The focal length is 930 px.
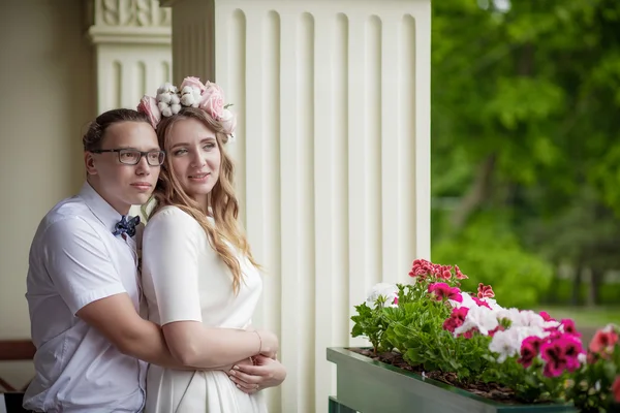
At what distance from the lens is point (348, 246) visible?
11.4ft

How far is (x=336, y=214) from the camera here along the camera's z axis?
11.4 feet

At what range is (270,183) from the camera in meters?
3.41

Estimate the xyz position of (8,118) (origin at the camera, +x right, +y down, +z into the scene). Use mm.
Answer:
(-2024, -594, 6273)

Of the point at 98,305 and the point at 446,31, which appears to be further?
the point at 446,31

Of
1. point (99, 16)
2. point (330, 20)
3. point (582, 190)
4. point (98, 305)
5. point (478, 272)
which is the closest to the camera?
point (98, 305)

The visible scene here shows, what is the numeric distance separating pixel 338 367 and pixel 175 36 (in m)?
1.65

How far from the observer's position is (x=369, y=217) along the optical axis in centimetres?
351

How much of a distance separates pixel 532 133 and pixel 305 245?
8619 millimetres

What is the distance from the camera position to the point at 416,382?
2463mm

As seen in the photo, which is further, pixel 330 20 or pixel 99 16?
pixel 99 16

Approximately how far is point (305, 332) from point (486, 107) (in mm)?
8224

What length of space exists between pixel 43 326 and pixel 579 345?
1.52 meters

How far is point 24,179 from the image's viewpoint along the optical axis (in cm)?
628

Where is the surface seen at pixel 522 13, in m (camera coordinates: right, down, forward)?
(2.54, -2.31, 11.18)

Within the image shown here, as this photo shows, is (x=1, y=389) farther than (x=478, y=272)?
No

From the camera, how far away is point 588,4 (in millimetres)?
11773

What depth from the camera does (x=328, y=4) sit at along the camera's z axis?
11.3ft

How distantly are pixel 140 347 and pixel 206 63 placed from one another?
4.23 ft

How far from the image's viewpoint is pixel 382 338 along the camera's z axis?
9.55 ft

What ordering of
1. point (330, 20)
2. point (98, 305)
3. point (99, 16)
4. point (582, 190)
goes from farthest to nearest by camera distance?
point (582, 190) → point (99, 16) → point (330, 20) → point (98, 305)

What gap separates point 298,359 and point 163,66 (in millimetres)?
2914

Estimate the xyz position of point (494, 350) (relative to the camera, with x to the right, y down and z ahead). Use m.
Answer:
(0.44, 0.35, 2.25)
